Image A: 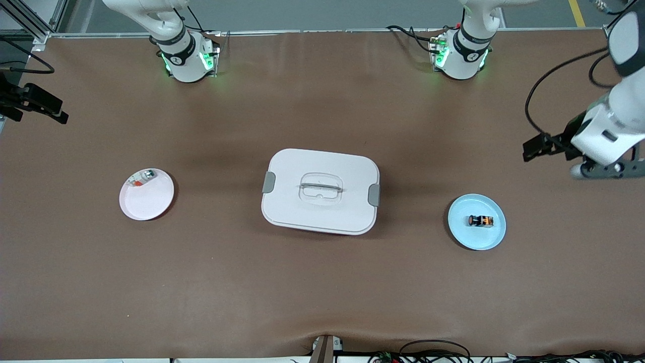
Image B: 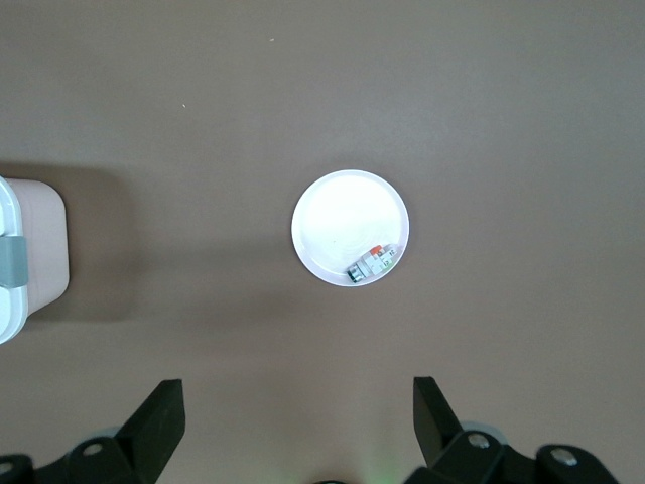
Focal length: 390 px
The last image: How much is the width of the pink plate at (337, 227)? 0.185 metres
